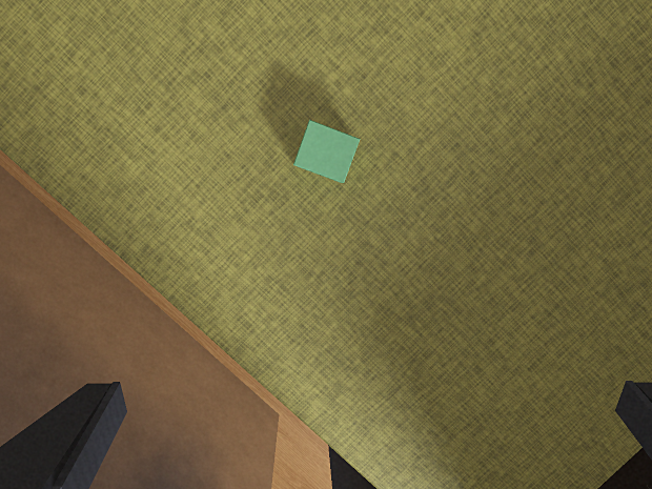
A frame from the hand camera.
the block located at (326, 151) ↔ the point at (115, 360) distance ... 716 millimetres
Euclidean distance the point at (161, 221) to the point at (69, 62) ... 132 millimetres
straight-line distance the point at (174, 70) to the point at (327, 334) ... 236 millimetres
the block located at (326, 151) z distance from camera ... 327 millimetres
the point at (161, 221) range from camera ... 357 millimetres
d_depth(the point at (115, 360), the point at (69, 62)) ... 520 millimetres
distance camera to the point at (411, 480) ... 399 millimetres
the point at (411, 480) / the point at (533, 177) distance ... 274 millimetres
